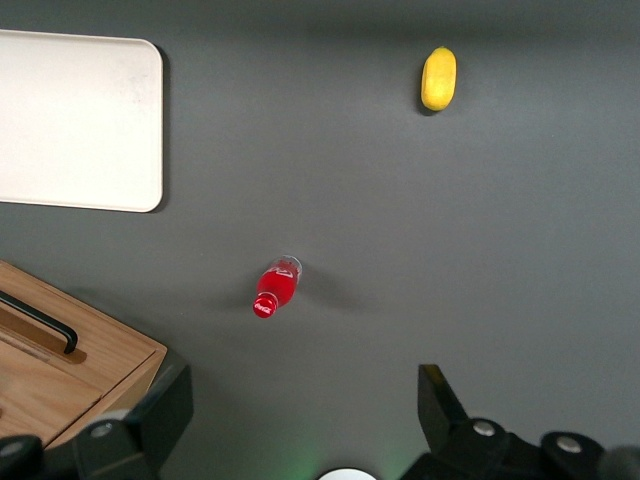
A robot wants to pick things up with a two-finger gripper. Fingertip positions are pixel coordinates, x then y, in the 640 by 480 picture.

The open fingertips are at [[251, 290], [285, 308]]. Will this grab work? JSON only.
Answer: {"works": true}

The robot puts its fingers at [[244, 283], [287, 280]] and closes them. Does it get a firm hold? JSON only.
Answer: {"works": false, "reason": "slips"}

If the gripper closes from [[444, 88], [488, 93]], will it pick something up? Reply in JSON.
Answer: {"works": false, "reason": "finger_hits_object"}

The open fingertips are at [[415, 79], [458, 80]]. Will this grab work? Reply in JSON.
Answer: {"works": true}

